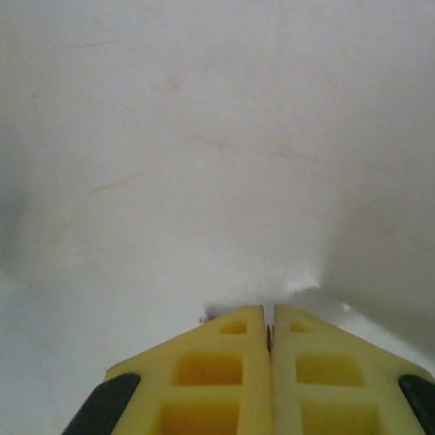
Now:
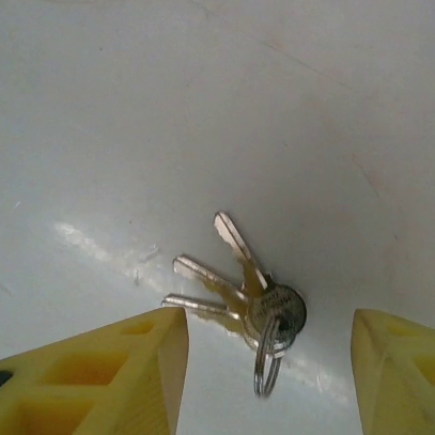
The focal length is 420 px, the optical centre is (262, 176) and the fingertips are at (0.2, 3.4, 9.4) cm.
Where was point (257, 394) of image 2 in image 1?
out of view
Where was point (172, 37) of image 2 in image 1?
[202, 179]
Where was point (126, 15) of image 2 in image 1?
[164, 173]
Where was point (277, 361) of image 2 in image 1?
out of view
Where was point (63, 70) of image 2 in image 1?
[144, 235]
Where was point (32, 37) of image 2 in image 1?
[118, 216]
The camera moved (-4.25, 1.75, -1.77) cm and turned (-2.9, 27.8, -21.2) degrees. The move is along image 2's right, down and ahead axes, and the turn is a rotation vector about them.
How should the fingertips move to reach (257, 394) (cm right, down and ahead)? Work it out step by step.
Same point in image 1: out of view, so can't triangulate
Estimated depth ≈ 12.3 cm
Right of the camera = (x - centre x) × depth / focal length = (257 - 262) × 12.3 / 420 = -0.1 cm
Down from the camera = (y - centre y) × depth / focal length = (394 - 176) × 12.3 / 420 = 6.4 cm
Offset = (right, down, depth) - fingertips = (-0.1, 6.4, 12.3) - (0.2, 3.4, 9.4) = (-0.3, 3.0, 2.9) cm
Is that point where the fingertips would close? no
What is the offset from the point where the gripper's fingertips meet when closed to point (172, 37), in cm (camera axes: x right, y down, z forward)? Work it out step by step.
Same point in image 1: (202, 179)
Lens distortion: small
Without the rotation = (202, 179) rotated by (2.9, -27.8, 21.2) degrees = (-29, 86)
Parallax in x = -29 - 172 = -201 px
Pixels from centre = -29 - 262 = -291 px
Depth = (focal length × move right - pixels from centre × move ahead) / parallax = (420 × (-4.25) - (-291) × (-1.77)) / (-201) = (-1785 - 515.07) / (-201) = -2300.07 / (-201) = 11.4 cm
Right of the camera = (x - centre x) × depth / focal length = (172 - 262) × 11.4 / 420 = -2.4 cm
Down from the camera = (y - centre y) × depth / focal length = (37 - 176) × 11.4 / 420 = -3.8 cm
Offset = (right, down, depth) - fingertips = (-2.4, -3.8, 11.4) - (0.2, 3.4, 9.4) = (-2.6, -7.2, 2.0) cm
Is that point where the fingertips would close? no
